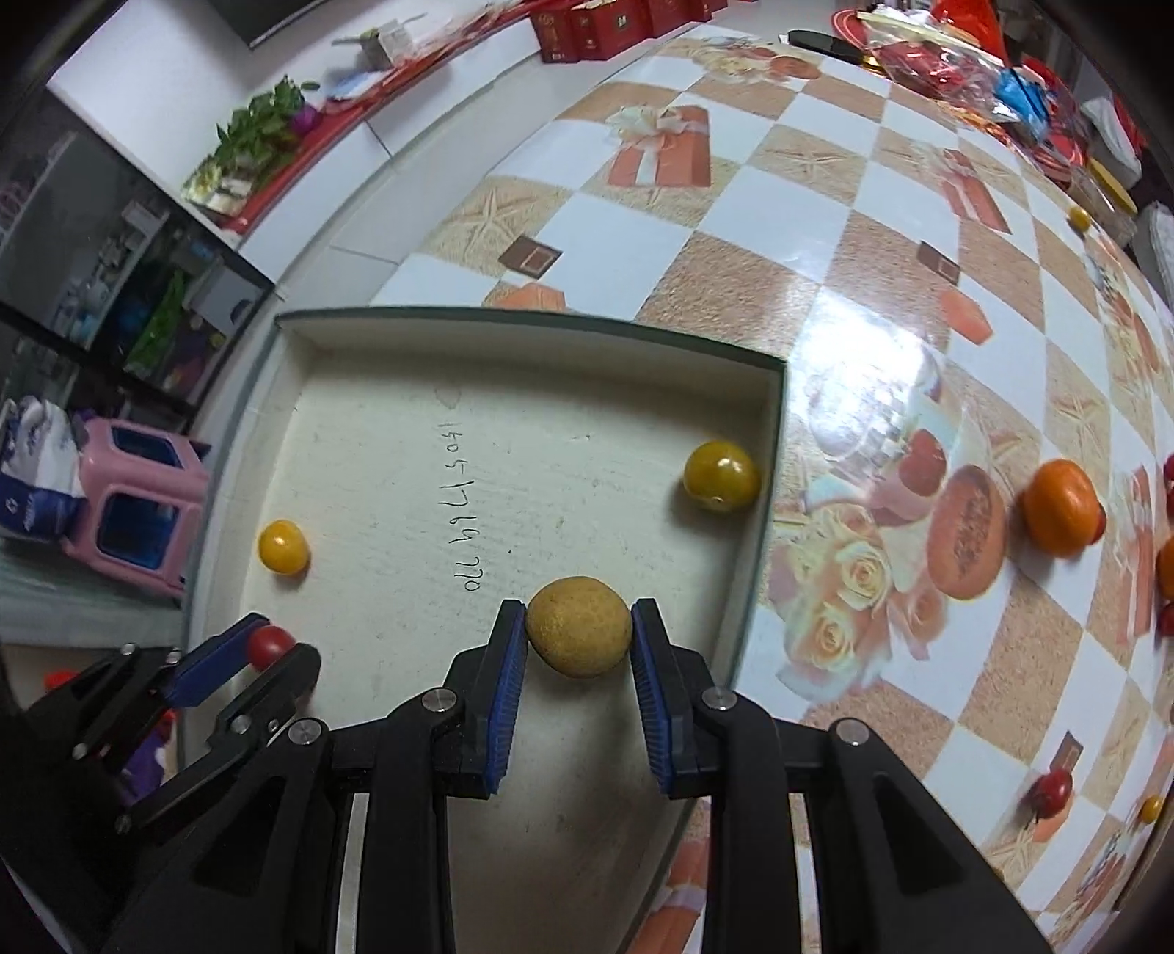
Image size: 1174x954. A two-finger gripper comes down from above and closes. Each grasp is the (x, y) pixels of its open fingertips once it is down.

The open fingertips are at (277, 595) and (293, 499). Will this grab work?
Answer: Yes

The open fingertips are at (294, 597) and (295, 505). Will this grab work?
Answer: Yes

